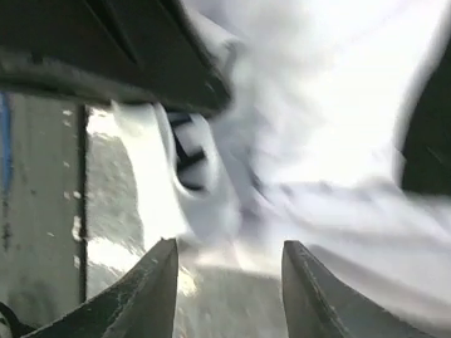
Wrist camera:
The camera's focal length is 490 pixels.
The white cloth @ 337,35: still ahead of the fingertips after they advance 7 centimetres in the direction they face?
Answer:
Nope.
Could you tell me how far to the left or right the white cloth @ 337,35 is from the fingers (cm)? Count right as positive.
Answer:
3.2
